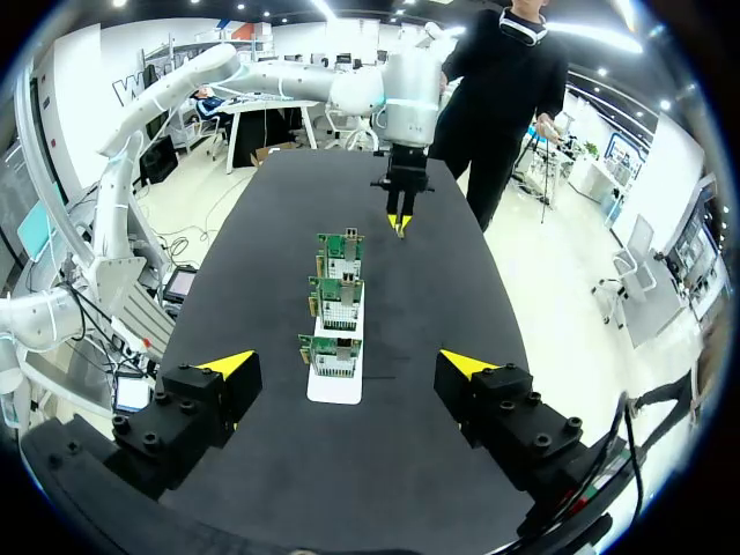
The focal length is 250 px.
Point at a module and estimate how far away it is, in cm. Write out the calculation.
Pixel: (332, 355)
Endpoints: (300, 354), (356, 359)
Span in the image = sqrt((356 - 300)^2 + (359 - 354)^2) = 56 px
Physical span ≈ 6.7 cm
Depth = focal length * physical span / span in the image = 250 * 6.7 / 56 = 29.9 cm
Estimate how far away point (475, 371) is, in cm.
8.0
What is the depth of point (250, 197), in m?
0.635
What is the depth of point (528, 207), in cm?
218.6
